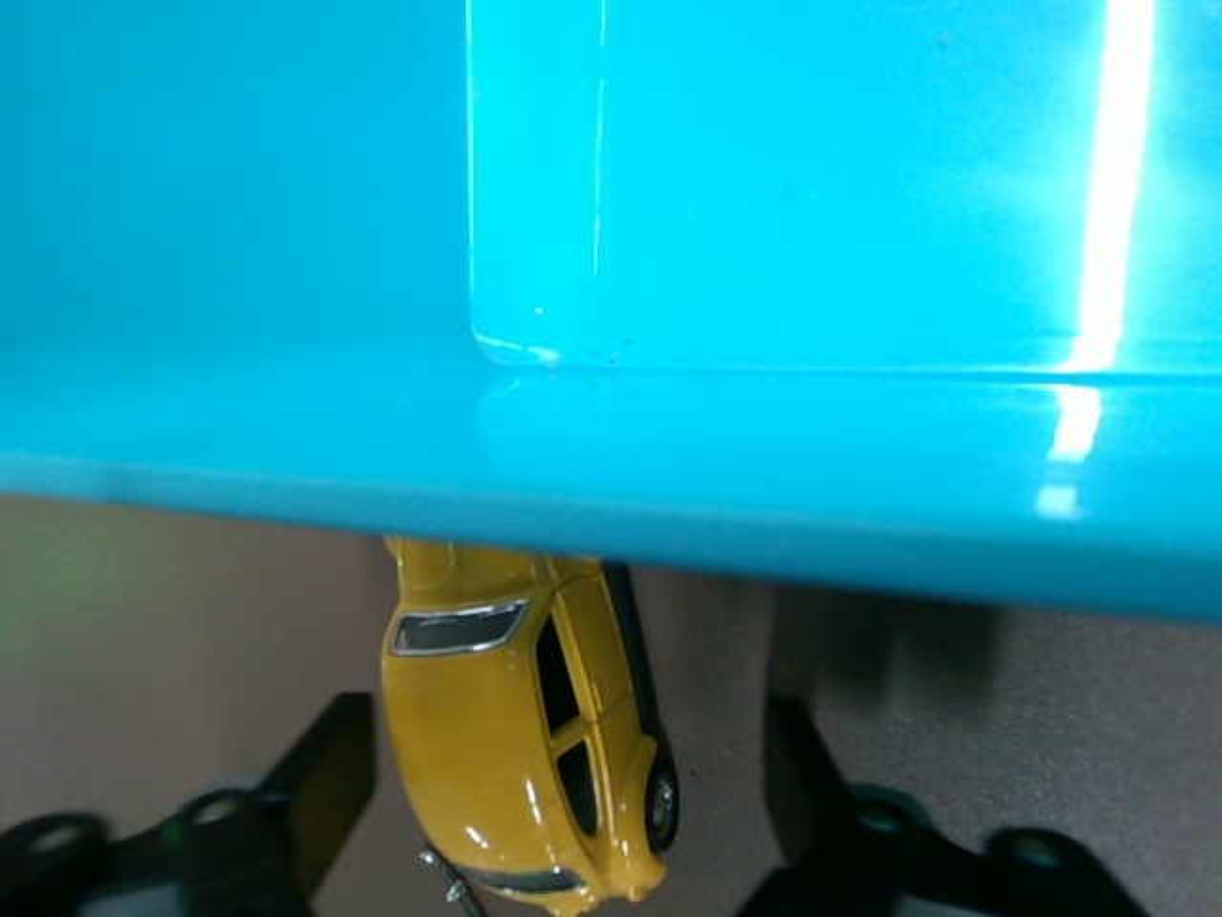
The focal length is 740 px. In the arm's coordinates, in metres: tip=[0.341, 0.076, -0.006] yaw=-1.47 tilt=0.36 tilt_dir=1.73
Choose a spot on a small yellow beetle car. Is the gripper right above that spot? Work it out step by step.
Small yellow beetle car: at (529, 740)
Going straight down, the gripper lands at: (570, 746)
Error right in the image ≈ 0.006 m (measured in the arm's xy plane; from this camera angle, the point appears left of the landing spot)
Error up in the image ≈ 0.016 m
Image right, in the arm's axes = (cos(yaw), sin(yaw)) = (cos(-1.47), sin(-1.47)) = (0.101, -0.995)
Image up, in the arm's axes = (-sin(yaw), cos(yaw)) = (0.995, 0.101)
Move = error right × image right + error up × image up = 0.006 × (0.101, -0.995) + 0.016 × (0.995, 0.101) = (0.017, -0.004) m
Target = tip + move = (0.341, 0.076) + (0.017, -0.004) = (0.358, 0.072) m
Distance to move = √(0.017² + (-0.004)²) = 0.017 m
Lined up (within 0.02 m)? 0.017 < 0.02, so yes
